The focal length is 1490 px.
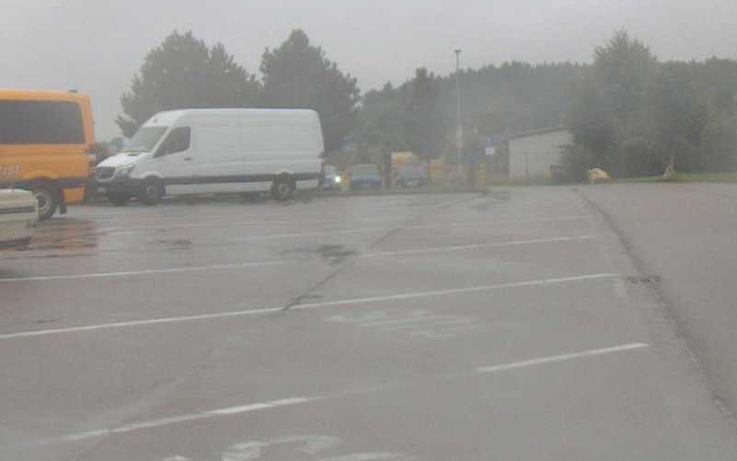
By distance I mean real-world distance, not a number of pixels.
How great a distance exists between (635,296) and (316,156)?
104 ft

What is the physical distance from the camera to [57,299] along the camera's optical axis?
13294mm

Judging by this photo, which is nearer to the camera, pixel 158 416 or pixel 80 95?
pixel 158 416

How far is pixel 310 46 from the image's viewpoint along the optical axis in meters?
52.0

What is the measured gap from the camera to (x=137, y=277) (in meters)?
15.1

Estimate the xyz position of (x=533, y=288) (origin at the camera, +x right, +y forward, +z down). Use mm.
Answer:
(1509, 13630, 511)

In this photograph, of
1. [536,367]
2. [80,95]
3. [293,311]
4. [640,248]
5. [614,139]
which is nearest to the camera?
[536,367]

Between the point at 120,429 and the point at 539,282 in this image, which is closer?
the point at 120,429

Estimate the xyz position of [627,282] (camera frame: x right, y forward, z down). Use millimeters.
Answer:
(2477, 14142, 478)

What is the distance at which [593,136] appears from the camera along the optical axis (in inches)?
2996

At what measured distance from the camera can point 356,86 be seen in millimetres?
52191

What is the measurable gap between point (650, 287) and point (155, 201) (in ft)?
94.5

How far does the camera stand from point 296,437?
293 inches

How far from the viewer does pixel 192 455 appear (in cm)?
712

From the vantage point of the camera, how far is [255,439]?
7283mm

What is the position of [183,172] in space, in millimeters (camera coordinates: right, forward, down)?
(-5094, 41582, -1543)

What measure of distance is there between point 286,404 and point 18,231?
8210 mm

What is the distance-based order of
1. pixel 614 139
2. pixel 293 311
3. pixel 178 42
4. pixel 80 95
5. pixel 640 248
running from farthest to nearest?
pixel 614 139 > pixel 178 42 > pixel 80 95 > pixel 640 248 > pixel 293 311

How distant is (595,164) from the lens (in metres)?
77.9

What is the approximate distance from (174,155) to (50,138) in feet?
45.4

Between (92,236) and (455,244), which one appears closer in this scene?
(455,244)

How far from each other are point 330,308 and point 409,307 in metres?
0.67

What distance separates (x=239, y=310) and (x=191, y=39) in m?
36.1
